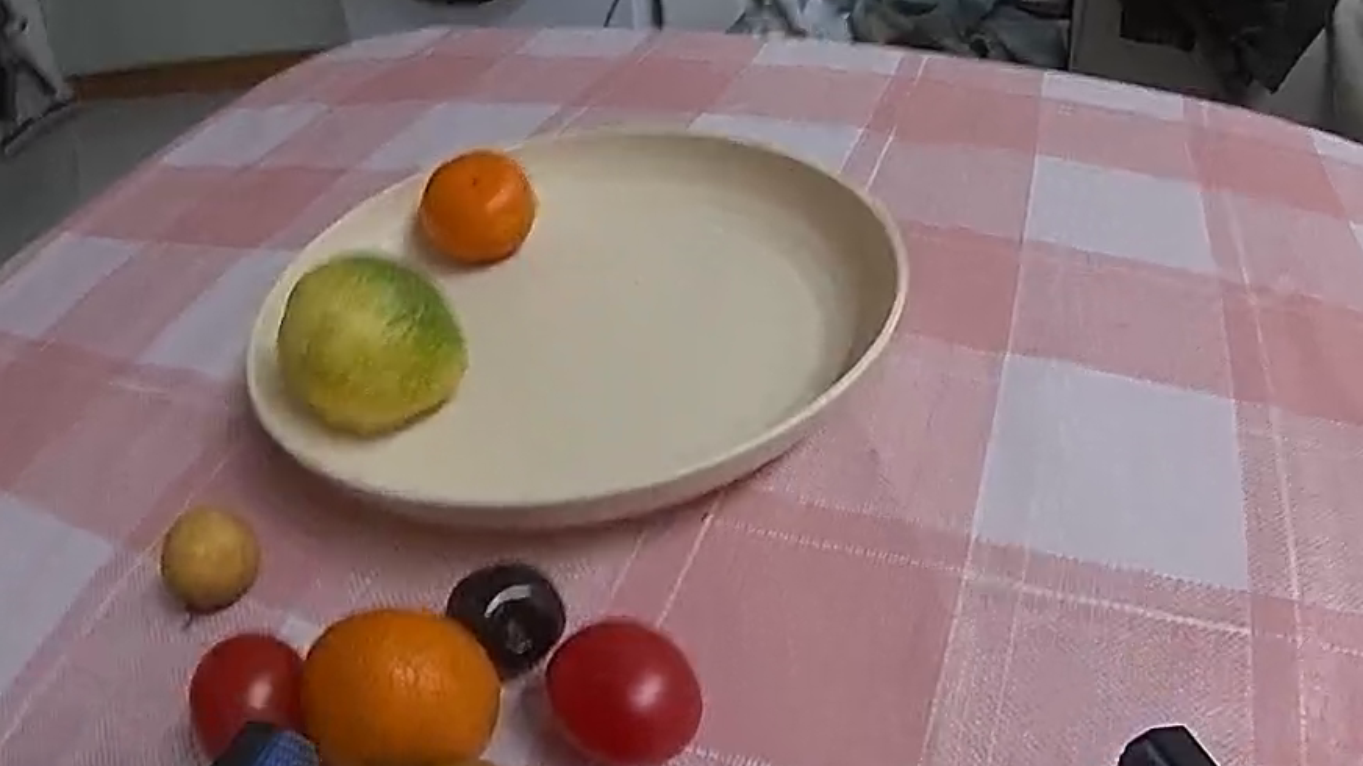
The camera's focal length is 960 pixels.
quick one: does the green-yellow citrus move right or left to get to the cream plate @ (721, 332)?
right

Toward the small orange @ (479, 207): must the cream plate @ (721, 332) shift left or right in the frame?
left

Compared to the small orange @ (479, 207), which way vertically is the cream plate @ (721, 332) in the image, down or up?
down

if the fingers only open to 100 millimeters, is the small orange @ (479, 207) narrow enough for them? Return a boolean.
True

